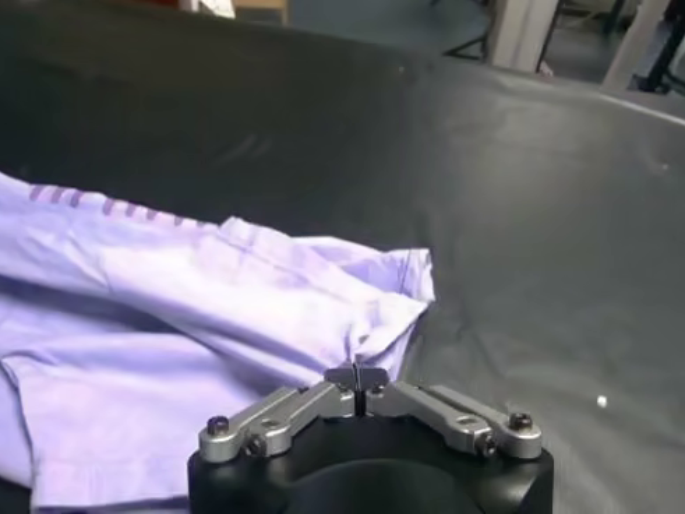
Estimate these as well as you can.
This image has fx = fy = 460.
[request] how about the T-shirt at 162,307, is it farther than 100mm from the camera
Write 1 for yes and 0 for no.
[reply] 1
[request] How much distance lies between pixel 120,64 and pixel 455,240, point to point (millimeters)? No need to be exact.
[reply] 428
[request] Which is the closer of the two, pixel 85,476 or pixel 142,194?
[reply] pixel 85,476
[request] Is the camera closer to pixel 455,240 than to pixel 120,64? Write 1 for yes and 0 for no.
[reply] 1
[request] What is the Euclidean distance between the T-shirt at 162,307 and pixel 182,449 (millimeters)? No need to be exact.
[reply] 74
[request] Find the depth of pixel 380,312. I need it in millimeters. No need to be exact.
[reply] 268
